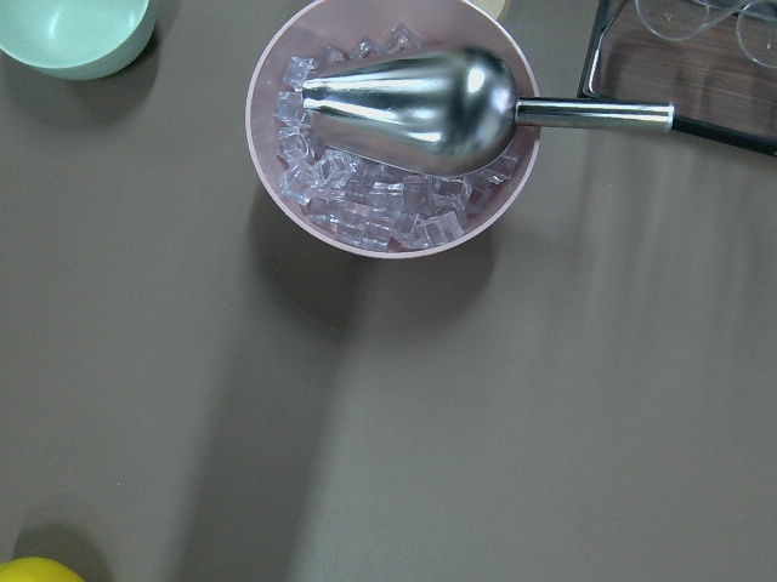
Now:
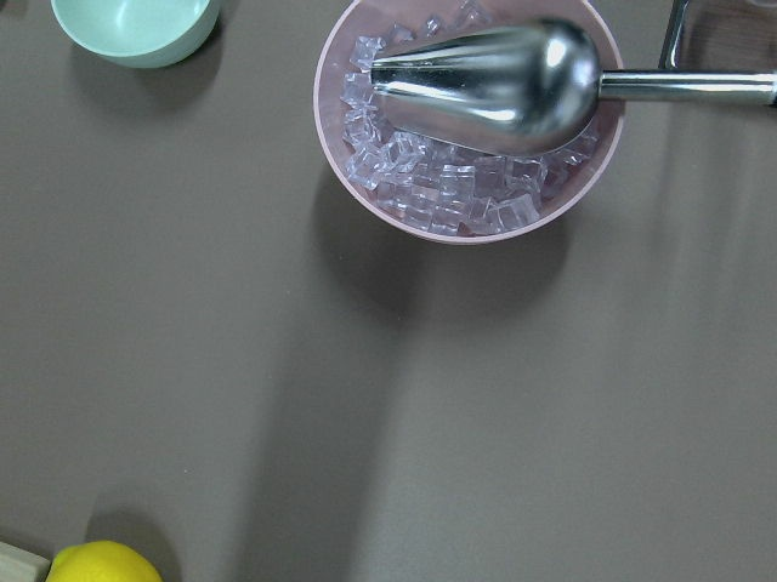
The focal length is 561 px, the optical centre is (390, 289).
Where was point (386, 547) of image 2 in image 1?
[320, 553]
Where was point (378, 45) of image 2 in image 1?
[310, 65]
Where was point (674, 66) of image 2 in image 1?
[592, 91]
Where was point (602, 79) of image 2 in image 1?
[518, 106]
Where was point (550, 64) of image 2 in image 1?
[470, 91]
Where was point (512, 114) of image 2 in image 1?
[437, 136]
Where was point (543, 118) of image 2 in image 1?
[465, 140]
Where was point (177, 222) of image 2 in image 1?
[111, 234]
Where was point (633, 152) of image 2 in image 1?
[554, 171]
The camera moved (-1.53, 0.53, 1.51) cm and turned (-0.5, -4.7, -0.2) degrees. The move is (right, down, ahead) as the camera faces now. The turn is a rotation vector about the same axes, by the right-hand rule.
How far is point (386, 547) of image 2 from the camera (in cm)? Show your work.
Same point in image 1: (320, 553)
Lens distortion: small
With the camera's turn undone = (320, 553) rotated by (0.5, 4.7, 0.2) degrees = (366, 545)
Disparity in x = 366 - 386 = -20 px
Pixels from centre = 366 - 390 = -24 px
Depth = (focal length · move right - pixels from centre · move ahead) / disparity = (561 · (-1.53) - (-24) · 1.51) / (-20) = (-858.33 - (-36.24)) / (-20) = -822.09 / (-20) = 41.1 cm
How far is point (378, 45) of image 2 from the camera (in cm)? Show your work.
Same point in image 1: (310, 65)
Lens distortion: small
With the camera's turn undone = (310, 65) rotated by (0.5, 4.7, 0.2) degrees = (357, 61)
Disparity in x = 357 - 378 = -21 px
Pixels from centre = 357 - 390 = -33 px
Depth = (focal length · move right - pixels from centre · move ahead) / disparity = (561 · (-1.53) - (-33) · 1.51) / (-21) = (-858.33 - (-49.83)) / (-21) = -808.5 / (-21) = 38.5 cm
